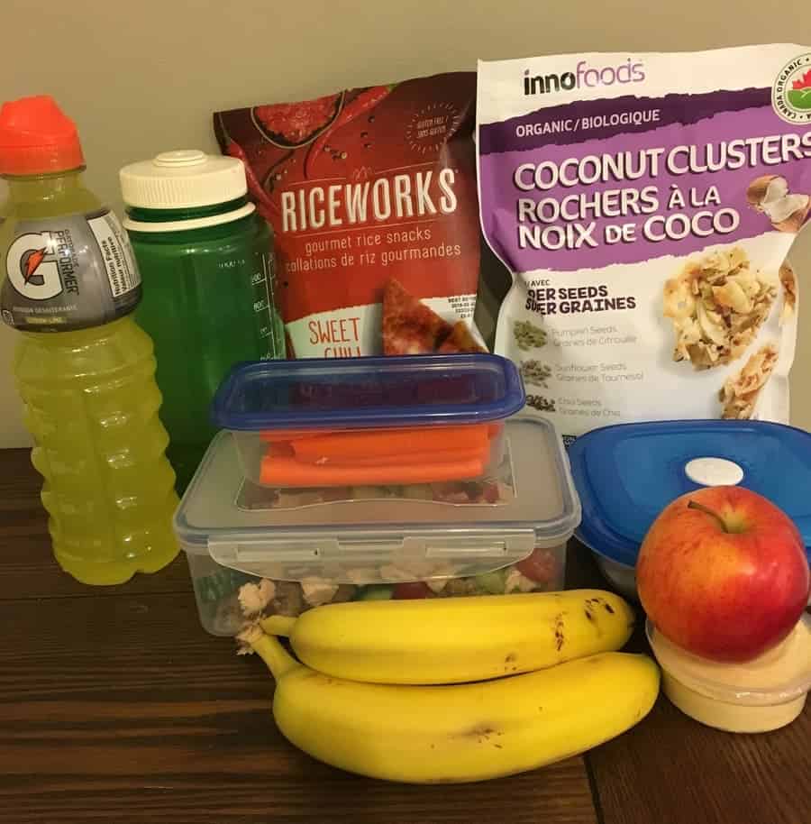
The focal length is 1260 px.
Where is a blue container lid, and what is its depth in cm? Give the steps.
Location: (368, 392)
Endpoints: (214, 400), (522, 387)
Size in the image = sqrt((522 - 214)**2 + (400 - 387)**2) = 308 px
Real size ~ 16.2 cm
Depth = focal length * real size / size in the image = 1260 * 16.2 / 308 = 66.3 cm
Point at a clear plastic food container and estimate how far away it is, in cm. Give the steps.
Location: (377, 533)
Endpoints: (186, 551), (578, 511)
Size in the image = sqrt((578 - 186)**2 + (551 - 511)**2) = 394 px
Real size ~ 20.0 cm
Depth = focal length * real size / size in the image = 1260 * 20.0 / 394 = 64.0 cm
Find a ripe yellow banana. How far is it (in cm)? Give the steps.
Location: (459, 717)
Endpoints: (278, 720), (653, 702)
Size in the image = sqrt((653 - 278)**2 + (720 - 702)**2) = 375 px
Real size ~ 16.8 cm
Depth = focal length * real size / size in the image = 1260 * 16.8 / 375 = 56.4 cm
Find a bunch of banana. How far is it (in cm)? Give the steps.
Location: (453, 645)
Endpoints: (277, 688), (655, 673)
Size in the image = sqrt((655 - 277)**2 + (688 - 673)**2) = 378 px
Real size ~ 17.4 cm
Depth = focal length * real size / size in the image = 1260 * 17.4 / 378 = 58.0 cm
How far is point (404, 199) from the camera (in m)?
0.730
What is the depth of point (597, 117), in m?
0.697
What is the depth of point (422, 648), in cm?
57.4
